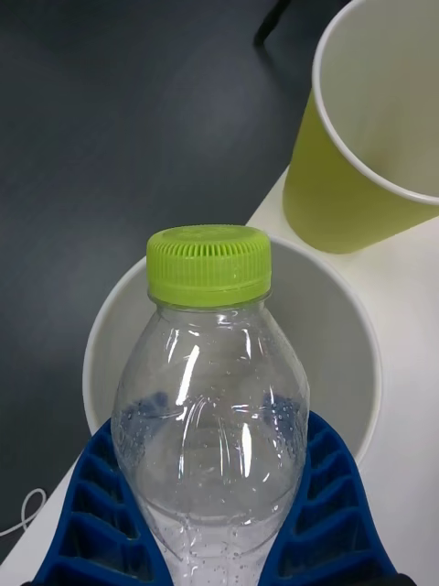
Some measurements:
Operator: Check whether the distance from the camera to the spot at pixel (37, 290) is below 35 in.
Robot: nope
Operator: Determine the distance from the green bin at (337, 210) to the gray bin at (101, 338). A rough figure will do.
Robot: 10 in
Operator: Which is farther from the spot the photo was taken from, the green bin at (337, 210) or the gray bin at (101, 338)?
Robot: the green bin
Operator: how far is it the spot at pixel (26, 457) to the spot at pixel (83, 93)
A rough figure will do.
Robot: 51 in
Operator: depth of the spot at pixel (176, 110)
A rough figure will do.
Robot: 54 in
